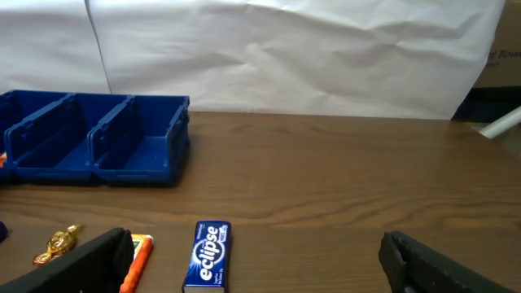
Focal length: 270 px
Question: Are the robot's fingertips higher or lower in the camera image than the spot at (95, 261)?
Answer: higher

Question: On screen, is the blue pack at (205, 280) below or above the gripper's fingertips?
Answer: below

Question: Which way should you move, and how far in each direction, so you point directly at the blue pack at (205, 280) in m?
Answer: 0.05 left, then 0.14 down

